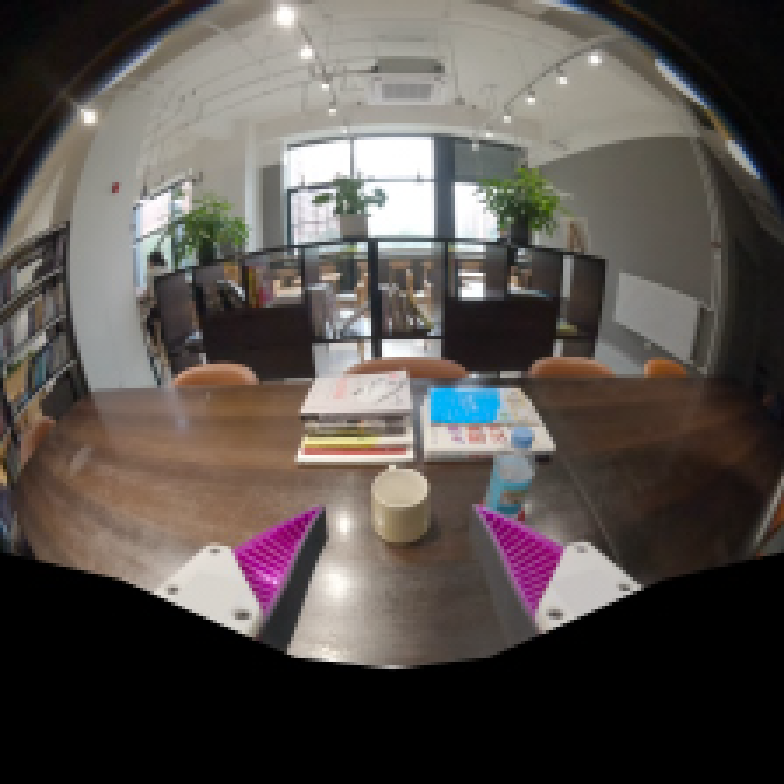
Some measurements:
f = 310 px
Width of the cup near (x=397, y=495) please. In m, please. A grasp on the cup near (x=397, y=495) requires a jaw opening of about 0.078 metres.
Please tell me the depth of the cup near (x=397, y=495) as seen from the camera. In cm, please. In this image, the depth of the cup near (x=397, y=495) is roughly 44.7 centimetres.
